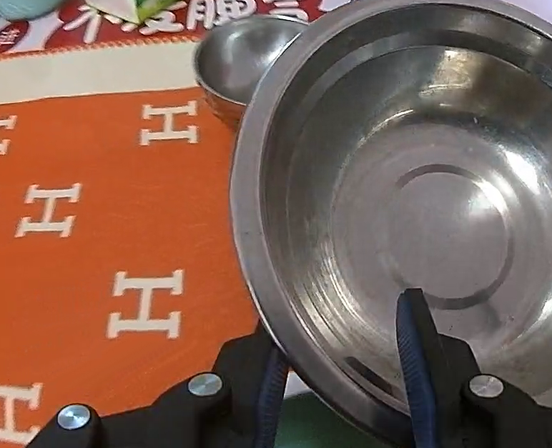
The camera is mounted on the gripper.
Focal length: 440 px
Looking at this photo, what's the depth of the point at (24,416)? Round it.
It's 22 cm away.
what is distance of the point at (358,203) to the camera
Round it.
Somewhere near 15 cm.
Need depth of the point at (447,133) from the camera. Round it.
That's 16 cm.
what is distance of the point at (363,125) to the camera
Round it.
It's roughly 15 cm from the lens.
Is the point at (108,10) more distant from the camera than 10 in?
yes
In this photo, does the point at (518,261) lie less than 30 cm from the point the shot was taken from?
yes
